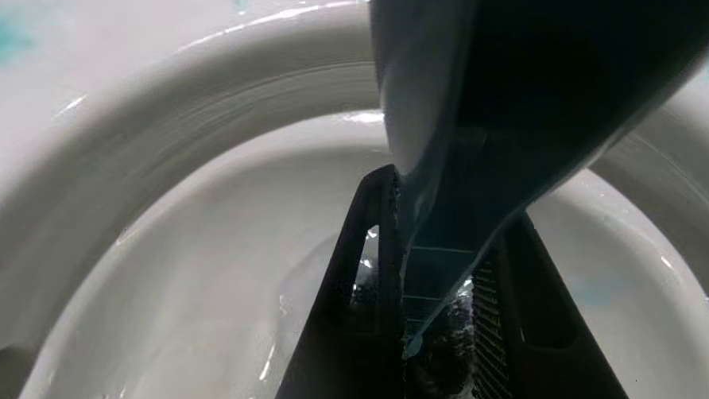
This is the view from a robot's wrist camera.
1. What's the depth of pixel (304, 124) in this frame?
198 millimeters
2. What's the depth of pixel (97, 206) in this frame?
172 millimeters
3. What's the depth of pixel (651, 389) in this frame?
202 millimeters
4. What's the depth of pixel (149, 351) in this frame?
218 millimeters
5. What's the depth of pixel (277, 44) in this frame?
152 millimeters
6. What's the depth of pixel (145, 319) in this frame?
213 millimeters
